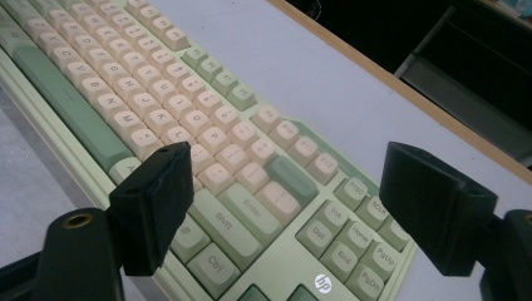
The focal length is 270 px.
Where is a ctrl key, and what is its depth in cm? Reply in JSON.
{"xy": [211, 266], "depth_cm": 13.6}
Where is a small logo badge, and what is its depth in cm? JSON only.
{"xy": [321, 281], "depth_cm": 15.3}
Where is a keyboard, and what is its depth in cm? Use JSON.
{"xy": [290, 235], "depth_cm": 16.5}
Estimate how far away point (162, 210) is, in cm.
7.4
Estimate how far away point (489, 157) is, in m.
0.386
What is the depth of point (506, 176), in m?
0.342
